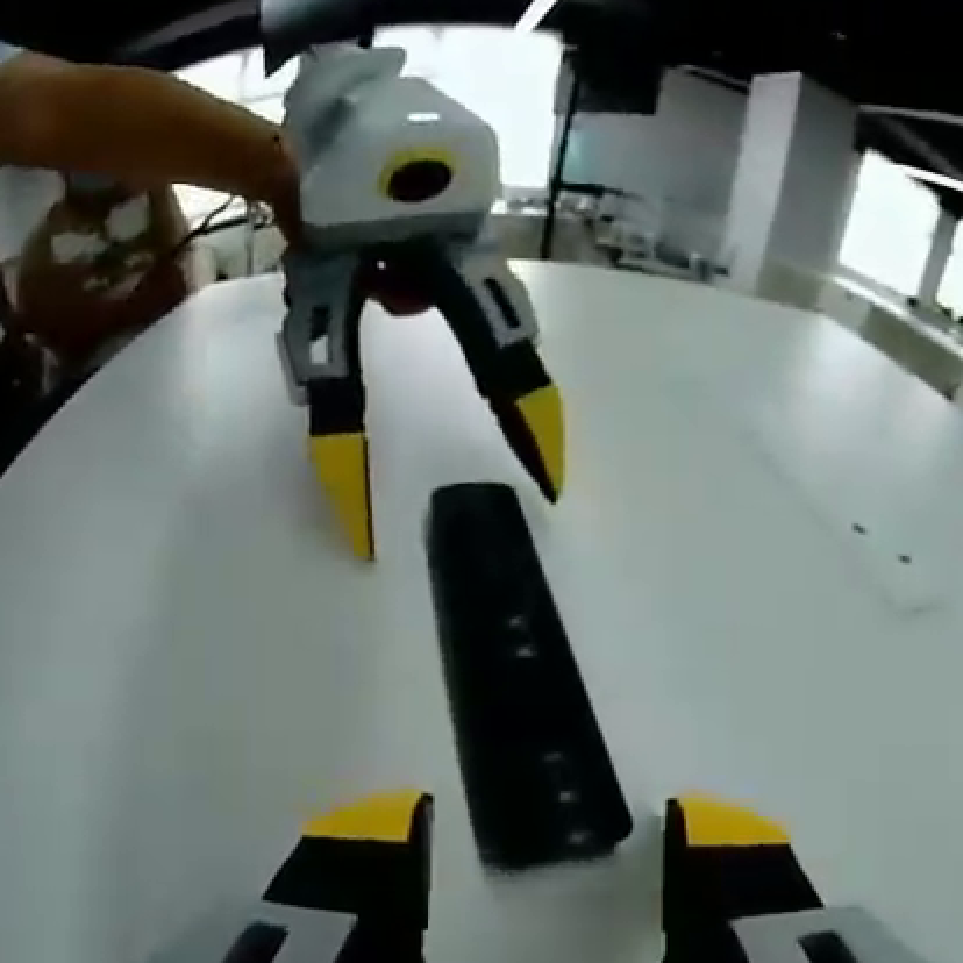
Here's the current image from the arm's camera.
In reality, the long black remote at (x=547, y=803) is 40 millimeters wide.
